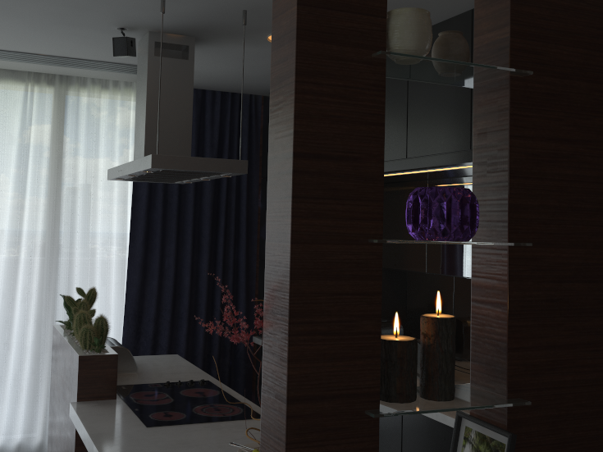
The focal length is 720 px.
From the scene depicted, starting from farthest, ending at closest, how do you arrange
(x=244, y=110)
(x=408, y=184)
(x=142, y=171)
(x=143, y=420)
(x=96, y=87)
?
1. (x=244, y=110)
2. (x=96, y=87)
3. (x=408, y=184)
4. (x=142, y=171)
5. (x=143, y=420)

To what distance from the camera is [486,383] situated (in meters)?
1.45

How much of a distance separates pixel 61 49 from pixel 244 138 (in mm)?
1653

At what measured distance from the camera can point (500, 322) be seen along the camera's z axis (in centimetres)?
141

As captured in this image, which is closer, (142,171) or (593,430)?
(593,430)

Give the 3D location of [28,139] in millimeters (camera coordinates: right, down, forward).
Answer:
(-1820, -578, 4718)

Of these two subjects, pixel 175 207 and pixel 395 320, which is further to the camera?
pixel 175 207

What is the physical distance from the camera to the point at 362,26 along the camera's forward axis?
126cm

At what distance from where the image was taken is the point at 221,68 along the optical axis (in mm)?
4497

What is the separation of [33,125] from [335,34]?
160 inches

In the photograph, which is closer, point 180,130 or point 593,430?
point 593,430

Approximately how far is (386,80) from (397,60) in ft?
8.49

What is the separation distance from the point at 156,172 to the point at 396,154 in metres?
1.22

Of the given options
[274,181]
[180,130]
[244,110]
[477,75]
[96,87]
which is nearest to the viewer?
[274,181]

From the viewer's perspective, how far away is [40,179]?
482 centimetres

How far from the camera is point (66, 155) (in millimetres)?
4906

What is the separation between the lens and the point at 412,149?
3591mm

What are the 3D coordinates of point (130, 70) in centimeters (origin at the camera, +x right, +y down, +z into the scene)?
(-110, -100, 456)

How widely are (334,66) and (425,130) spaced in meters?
2.33

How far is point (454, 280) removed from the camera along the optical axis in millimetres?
4365

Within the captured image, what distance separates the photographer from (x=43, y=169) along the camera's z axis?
4.85 meters

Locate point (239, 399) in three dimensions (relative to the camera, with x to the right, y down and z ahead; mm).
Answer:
(-288, 803, 3411)

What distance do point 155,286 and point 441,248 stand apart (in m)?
2.06
